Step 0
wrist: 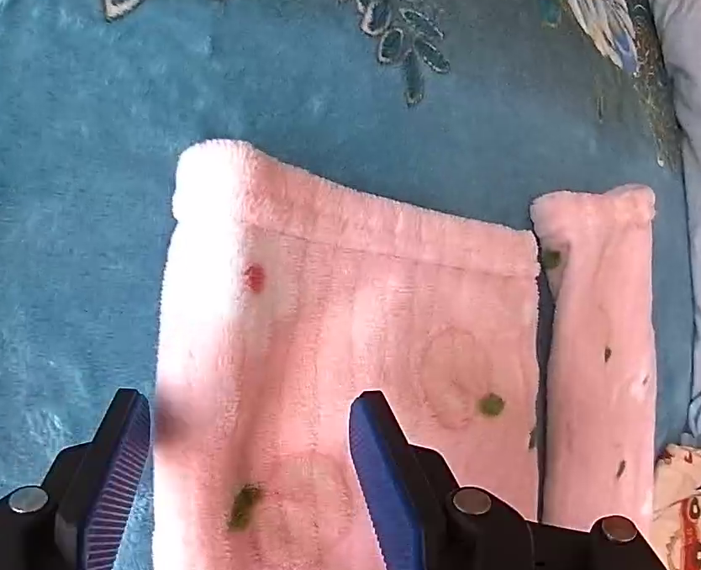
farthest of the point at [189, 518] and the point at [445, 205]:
The point at [445, 205]
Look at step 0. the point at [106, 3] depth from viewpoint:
12.7 cm
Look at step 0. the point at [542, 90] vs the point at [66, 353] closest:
The point at [66, 353]
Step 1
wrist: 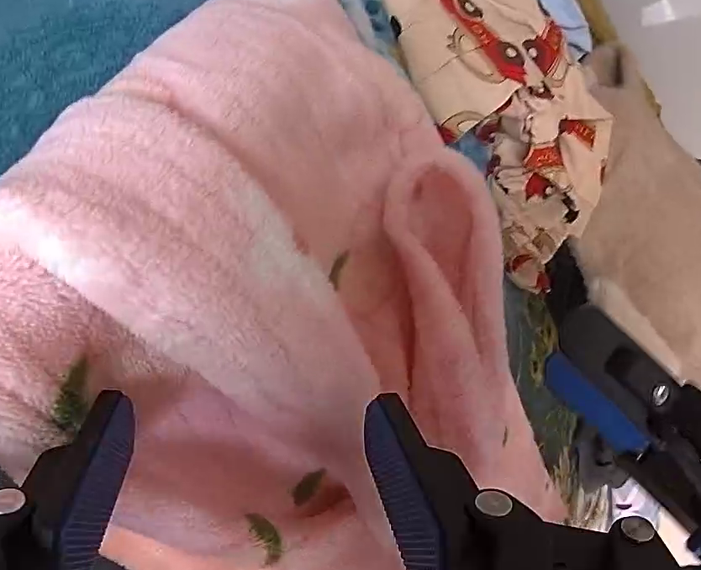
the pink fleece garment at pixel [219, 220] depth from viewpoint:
10.8 cm
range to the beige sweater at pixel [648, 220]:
45.8 cm
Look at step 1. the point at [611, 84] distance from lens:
46.8 cm
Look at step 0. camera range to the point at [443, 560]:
7.3 cm
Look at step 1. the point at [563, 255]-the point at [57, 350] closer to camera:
The point at [57, 350]
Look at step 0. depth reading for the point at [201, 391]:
12.1 cm
